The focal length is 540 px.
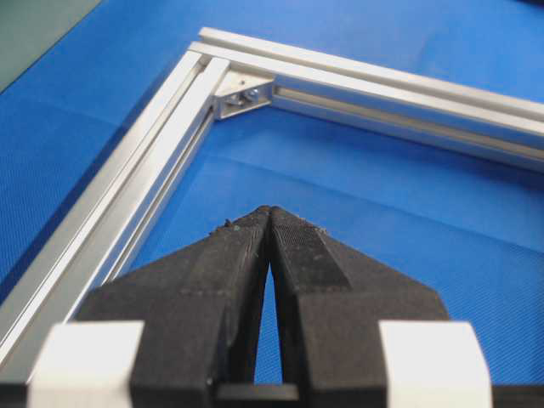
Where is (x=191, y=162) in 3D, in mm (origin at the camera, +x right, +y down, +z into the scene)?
(-41, -22, 311)

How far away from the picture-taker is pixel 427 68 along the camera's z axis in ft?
1.258

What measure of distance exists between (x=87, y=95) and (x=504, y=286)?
26.8 cm

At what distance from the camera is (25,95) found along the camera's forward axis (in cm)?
34.3

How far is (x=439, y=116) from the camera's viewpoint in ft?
1.034

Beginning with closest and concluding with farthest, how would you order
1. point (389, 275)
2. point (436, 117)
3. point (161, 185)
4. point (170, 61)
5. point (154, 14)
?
point (389, 275)
point (161, 185)
point (436, 117)
point (170, 61)
point (154, 14)

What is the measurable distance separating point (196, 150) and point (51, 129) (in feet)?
0.294

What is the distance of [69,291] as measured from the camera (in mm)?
229

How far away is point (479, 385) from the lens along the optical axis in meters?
0.062

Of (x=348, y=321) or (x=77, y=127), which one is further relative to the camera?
(x=77, y=127)

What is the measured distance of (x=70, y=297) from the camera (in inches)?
8.93

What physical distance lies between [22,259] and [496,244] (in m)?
0.242

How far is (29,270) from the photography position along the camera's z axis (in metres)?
0.230

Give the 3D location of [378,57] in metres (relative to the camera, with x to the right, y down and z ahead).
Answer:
(0.084, -0.103, 0.388)

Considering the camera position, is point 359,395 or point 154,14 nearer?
point 359,395

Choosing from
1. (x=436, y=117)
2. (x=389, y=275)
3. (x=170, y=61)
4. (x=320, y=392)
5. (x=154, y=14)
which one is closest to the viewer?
(x=320, y=392)

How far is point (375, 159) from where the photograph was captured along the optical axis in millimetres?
321

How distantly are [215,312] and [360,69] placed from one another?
0.285 metres

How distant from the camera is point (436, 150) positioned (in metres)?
0.328

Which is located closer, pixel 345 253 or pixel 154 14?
pixel 345 253

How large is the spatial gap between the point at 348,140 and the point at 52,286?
7.43 inches

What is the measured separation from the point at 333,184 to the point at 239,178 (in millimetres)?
53

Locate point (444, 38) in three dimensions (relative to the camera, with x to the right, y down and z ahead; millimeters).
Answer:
(138, -123, 409)
